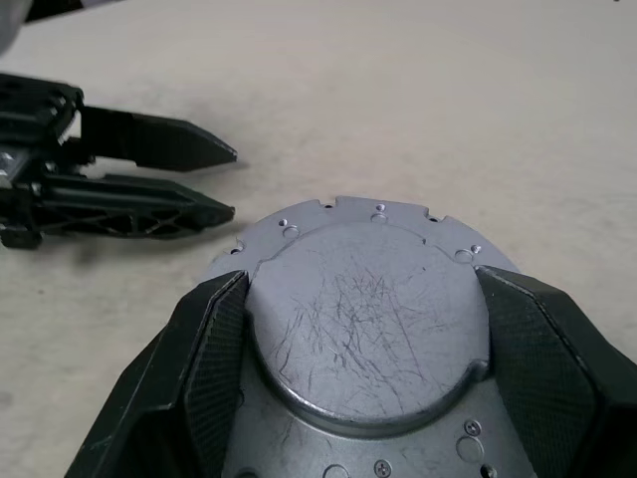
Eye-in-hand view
1. How far away from the viewer does the lid seen at (x=362, y=319) sit in centimeters?
Measured from the camera, the lid seen at (x=362, y=319) is 9.2 cm away.
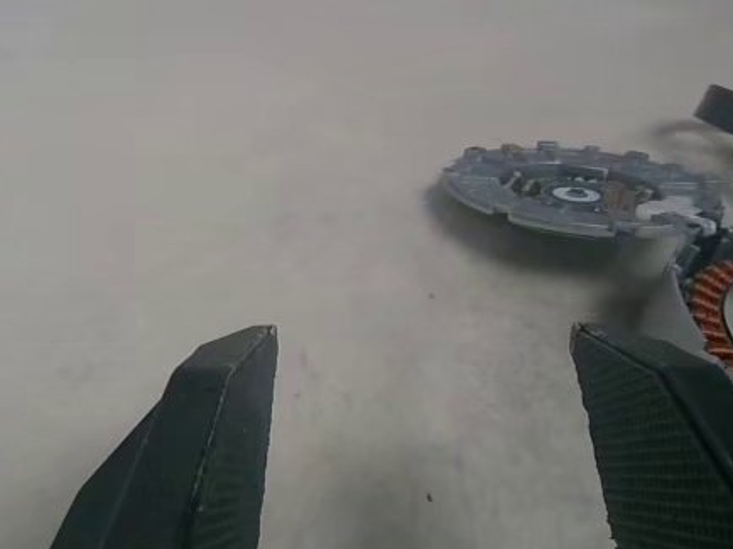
2. How far away from the viewer does the lid seen at (x=580, y=191) sit in centimeters?
Measured from the camera, the lid seen at (x=580, y=191) is 22.7 cm away.
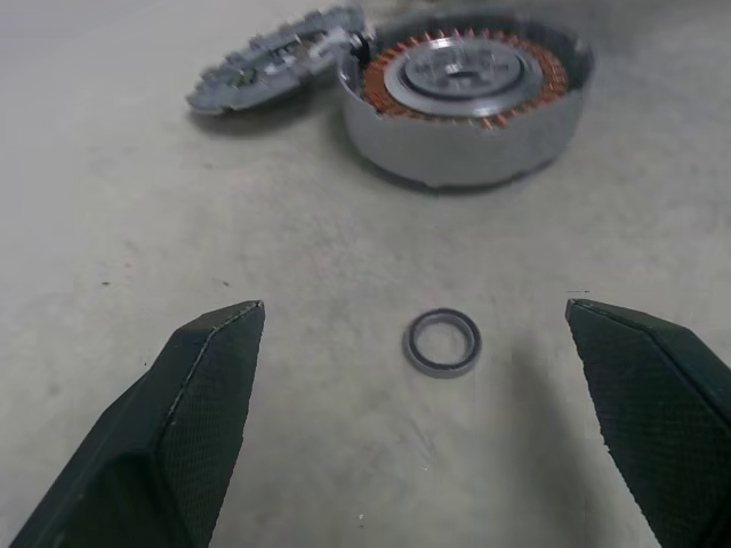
3. How far away from the viewer does the spot at (x=446, y=370) sit in centimeters?
Measured from the camera, the spot at (x=446, y=370) is 11.5 cm away.
